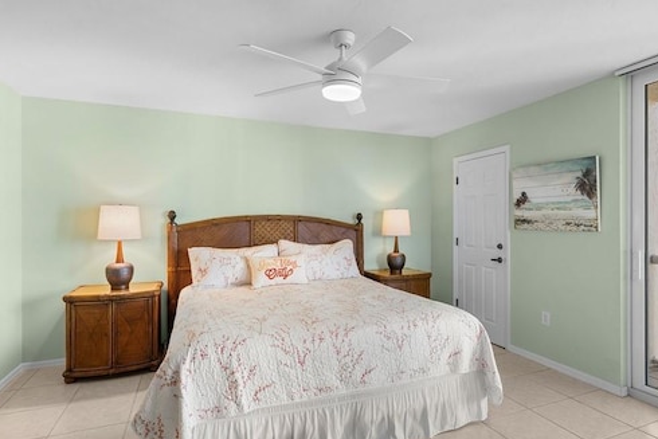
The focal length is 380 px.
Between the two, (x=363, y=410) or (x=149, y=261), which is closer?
(x=363, y=410)

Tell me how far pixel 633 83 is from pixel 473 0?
175 cm

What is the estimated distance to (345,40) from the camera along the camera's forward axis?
2300 millimetres

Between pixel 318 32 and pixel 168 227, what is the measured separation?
2409 millimetres

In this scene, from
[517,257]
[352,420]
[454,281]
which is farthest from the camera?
[454,281]

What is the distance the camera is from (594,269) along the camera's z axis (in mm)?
2972

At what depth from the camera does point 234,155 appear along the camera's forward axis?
4075 millimetres

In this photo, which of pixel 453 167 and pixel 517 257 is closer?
pixel 517 257

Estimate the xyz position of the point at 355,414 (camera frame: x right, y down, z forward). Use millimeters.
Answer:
(151, 1113, 2064)

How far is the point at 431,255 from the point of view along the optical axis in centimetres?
495

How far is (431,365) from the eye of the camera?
2204mm

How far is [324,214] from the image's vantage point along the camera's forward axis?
14.4 ft

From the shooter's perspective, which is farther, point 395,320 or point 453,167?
point 453,167

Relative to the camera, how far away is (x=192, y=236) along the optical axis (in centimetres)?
382

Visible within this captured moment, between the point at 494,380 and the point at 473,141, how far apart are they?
2.83 m

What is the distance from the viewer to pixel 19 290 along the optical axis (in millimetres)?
3382

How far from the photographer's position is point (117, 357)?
3.16 meters

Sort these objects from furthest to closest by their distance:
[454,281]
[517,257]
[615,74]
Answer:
1. [454,281]
2. [517,257]
3. [615,74]

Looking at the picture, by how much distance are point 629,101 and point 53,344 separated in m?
5.26

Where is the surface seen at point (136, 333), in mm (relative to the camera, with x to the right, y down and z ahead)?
(-1646, 987, 3228)

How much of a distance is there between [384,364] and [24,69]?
331 cm

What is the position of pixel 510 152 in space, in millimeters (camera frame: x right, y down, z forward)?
(1845, -669, 3772)

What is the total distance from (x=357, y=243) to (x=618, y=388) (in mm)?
2737
